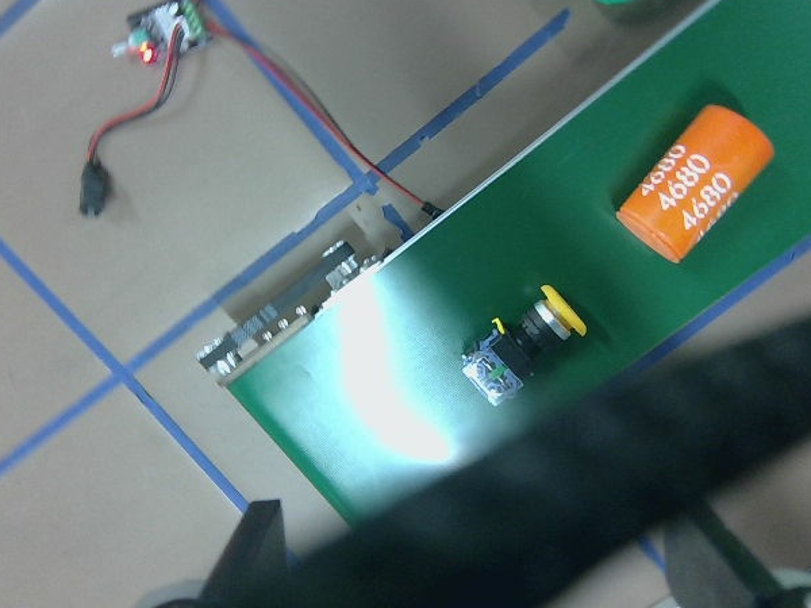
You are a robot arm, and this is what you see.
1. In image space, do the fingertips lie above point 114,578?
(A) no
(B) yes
(B)
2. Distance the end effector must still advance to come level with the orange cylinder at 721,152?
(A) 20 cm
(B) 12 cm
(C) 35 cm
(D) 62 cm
(A)
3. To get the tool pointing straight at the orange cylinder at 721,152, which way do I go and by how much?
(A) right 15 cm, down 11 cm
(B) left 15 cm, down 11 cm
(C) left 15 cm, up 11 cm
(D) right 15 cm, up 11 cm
(D)
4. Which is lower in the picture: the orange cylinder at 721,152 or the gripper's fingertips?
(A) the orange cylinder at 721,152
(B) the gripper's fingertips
(B)
